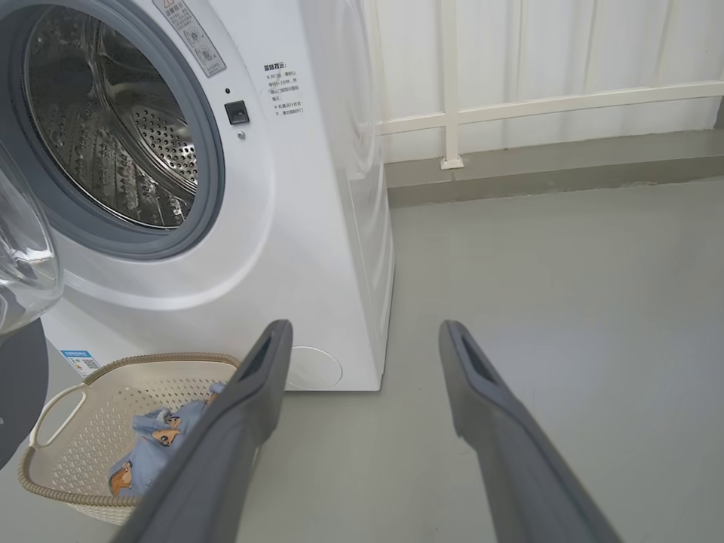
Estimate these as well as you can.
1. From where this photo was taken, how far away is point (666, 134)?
About 112.6 cm from the camera.
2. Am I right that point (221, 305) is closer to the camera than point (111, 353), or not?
yes
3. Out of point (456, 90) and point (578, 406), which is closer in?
Point (578, 406), it seems.
